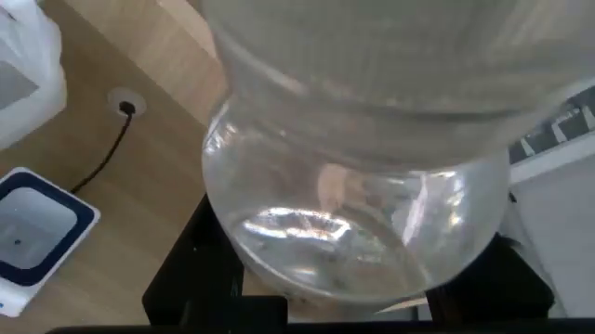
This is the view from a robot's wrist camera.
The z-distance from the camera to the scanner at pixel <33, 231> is 307 mm.
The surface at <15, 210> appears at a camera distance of 302 mm.
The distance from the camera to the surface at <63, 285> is 328 mm.
